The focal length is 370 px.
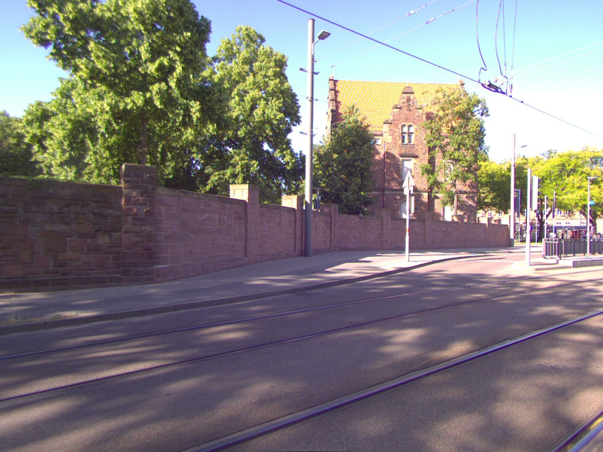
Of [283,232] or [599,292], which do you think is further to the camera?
[283,232]

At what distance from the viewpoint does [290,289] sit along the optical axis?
30.1 ft

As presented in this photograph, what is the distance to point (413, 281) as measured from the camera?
10.7 meters

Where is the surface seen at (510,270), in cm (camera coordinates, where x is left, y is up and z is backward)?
(-785, -160, -1374)

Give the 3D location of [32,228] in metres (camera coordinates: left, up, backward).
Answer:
(5.69, -0.05, -8.03)

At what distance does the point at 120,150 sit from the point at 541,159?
5509 centimetres

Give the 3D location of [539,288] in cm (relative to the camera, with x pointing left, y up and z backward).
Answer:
(-636, -160, -971)

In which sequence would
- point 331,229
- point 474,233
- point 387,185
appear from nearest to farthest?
point 331,229, point 474,233, point 387,185

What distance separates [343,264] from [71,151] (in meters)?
11.6

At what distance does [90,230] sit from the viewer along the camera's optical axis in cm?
858

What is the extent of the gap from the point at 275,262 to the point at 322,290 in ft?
13.4

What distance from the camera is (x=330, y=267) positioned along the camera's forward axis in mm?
12521

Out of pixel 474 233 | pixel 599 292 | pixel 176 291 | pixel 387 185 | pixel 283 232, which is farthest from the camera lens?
pixel 387 185

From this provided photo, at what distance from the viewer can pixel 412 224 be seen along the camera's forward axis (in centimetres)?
2640

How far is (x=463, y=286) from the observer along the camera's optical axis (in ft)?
32.8

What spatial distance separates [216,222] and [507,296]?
819 cm

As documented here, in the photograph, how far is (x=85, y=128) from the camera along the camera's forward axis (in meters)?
15.2

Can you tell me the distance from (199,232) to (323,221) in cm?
1032

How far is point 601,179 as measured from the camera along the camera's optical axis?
4681 cm

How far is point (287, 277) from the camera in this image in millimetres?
10235

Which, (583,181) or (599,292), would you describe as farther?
(583,181)

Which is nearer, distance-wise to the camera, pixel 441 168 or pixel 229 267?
pixel 229 267

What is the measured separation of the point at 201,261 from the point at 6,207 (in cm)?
454
